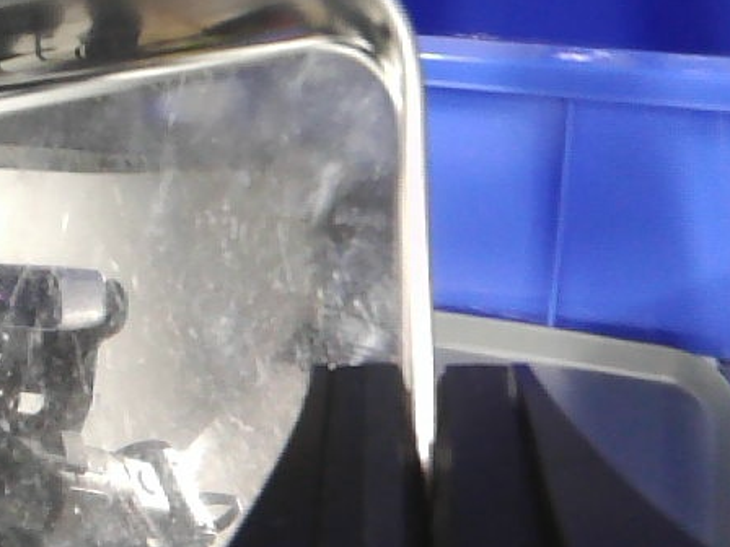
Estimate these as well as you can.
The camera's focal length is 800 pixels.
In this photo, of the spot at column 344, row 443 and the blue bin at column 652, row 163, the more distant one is the blue bin at column 652, row 163.
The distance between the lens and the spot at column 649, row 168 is 32.3 cm.
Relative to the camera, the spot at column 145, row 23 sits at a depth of 18.6 cm.
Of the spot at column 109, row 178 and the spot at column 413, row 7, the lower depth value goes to the spot at column 109, row 178.
